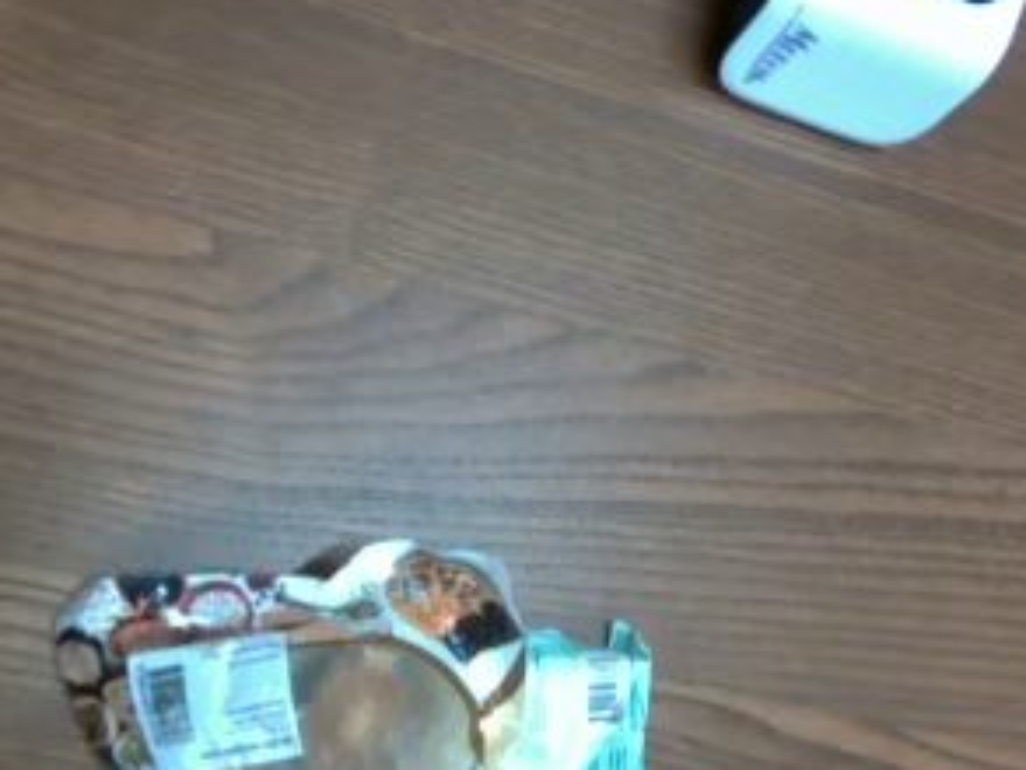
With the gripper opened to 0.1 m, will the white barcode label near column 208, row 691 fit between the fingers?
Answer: Yes.
